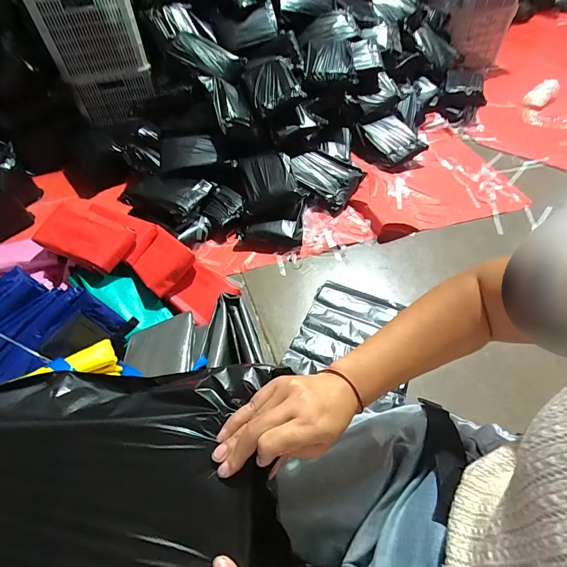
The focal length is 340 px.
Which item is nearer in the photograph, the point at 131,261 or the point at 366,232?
the point at 131,261

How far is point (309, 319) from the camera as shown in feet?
3.451

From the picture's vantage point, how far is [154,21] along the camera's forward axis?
1.626 meters

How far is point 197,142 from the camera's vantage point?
4.642ft

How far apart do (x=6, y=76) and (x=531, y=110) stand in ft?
8.146

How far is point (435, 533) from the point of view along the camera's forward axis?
0.324 m

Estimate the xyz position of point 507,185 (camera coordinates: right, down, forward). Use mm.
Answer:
(926, -407, 1418)

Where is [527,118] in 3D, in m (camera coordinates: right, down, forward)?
(1.218, -0.822, 1.710)

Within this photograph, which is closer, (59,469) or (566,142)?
(59,469)

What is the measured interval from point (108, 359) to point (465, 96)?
190.1cm

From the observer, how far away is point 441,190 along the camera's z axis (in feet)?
4.747

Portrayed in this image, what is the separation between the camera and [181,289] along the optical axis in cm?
107.3

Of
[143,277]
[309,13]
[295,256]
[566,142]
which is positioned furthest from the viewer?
[309,13]

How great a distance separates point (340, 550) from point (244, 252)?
3.207 ft

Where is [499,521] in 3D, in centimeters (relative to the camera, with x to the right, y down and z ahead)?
(14.3, 15.8, 22.7)

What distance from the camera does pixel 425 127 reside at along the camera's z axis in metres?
1.686

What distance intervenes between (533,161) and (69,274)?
1914 mm

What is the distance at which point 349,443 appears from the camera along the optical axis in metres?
0.416

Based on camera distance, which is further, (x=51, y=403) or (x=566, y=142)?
(x=566, y=142)

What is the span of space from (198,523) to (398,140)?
1.625 metres

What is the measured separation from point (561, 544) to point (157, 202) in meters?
1.356

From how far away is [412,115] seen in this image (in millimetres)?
1614

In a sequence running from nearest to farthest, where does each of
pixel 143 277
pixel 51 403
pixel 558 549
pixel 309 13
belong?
pixel 558 549, pixel 51 403, pixel 143 277, pixel 309 13
